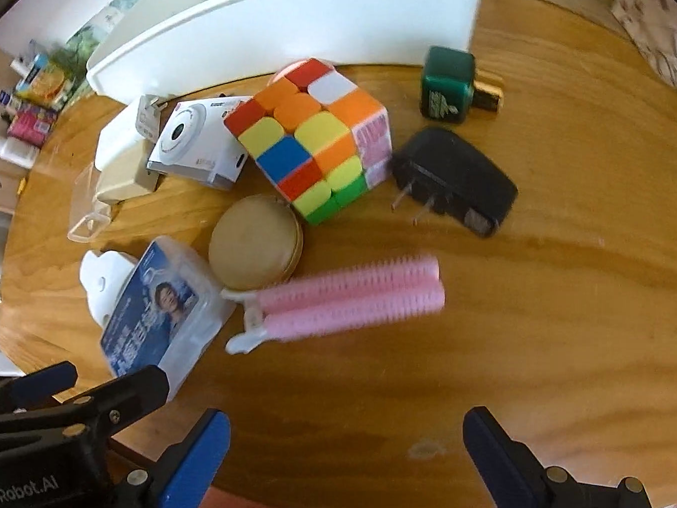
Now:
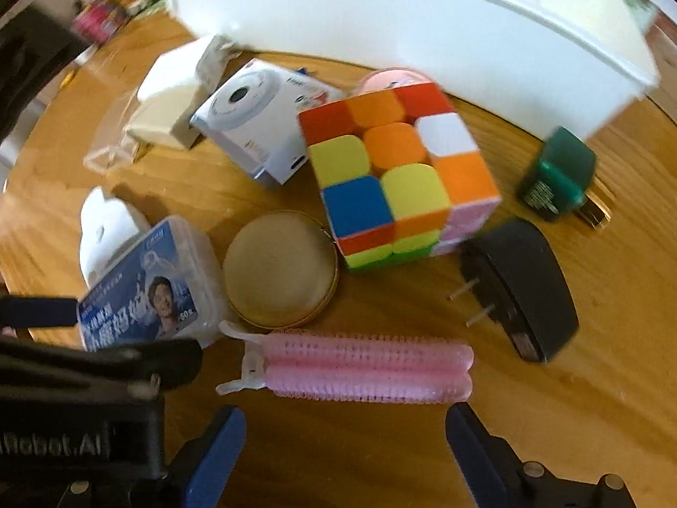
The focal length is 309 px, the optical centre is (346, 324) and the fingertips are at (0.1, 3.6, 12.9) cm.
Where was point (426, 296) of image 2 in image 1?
[378, 218]
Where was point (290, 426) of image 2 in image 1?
[303, 368]
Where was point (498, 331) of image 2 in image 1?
[450, 222]
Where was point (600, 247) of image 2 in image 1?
[519, 128]
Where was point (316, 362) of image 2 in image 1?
[305, 303]
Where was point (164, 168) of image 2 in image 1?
[139, 214]
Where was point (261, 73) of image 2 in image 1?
[189, 109]
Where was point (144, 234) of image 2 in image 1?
[139, 261]
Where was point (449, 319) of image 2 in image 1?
[405, 229]
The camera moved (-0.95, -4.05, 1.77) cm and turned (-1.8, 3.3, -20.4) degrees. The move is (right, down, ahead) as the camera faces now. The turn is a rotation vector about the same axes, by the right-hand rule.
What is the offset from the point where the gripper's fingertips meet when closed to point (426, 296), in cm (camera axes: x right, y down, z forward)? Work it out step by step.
Same point in image 1: (378, 218)
Lens distortion: small
Corrected for the turn = (378, 218) rotated by (1.8, -3.3, 20.4) degrees = (397, 223)
Parallax in y = 223 − 296 = -73 px
Pixels from centre = 223 − 324 = -101 px
Depth = (focal length × move down − pixels from centre × move ahead) / parallax = (309 × (-4.05) − (-101) × 1.77) / (-73) = (-1251.45 − (-178.77)) / (-73) = -1072.68 / (-73) = 14.7 cm
Right of the camera = (x − centre x) × depth / focal length = (426 − 346) × 14.7 / 309 = 3.8 cm
Down from the camera = (y − centre y) × depth / focal length = (296 − 324) × 14.7 / 309 = -1.3 cm
Offset = (right, down, depth) − fingertips = (3.8, -1.3, 14.7) − (0.1, 3.6, 12.9) = (3.7, -4.9, 1.8) cm
If I closed now, would that point be between the fingertips? no
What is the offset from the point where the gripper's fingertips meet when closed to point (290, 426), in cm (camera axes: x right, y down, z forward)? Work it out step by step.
Same point in image 1: (303, 368)
Lens distortion: small
Corrected for the turn = (303, 368) rotated by (1.8, -3.3, 20.4) degrees = (274, 338)
Parallax in y = 338 − 426 = -88 px
Pixels from centre = 338 − 324 = 14 px
Depth = (focal length × move down − pixels from centre × move ahead) / parallax = (309 × (-4.05) − 14 × 1.77) / (-88) = (-1251.45 − 24.78) / (-88) = -1276.23 / (-88) = 14.5 cm
Right of the camera ≈ -2.8 cm
Down from the camera ≈ 5.0 cm
Offset = (right, down, depth) − fingertips = (-2.8, 5.0, 14.5) − (0.1, 3.6, 12.9) = (-2.9, 1.4, 1.6) cm
If I closed now, would that point be between the fingertips? maybe
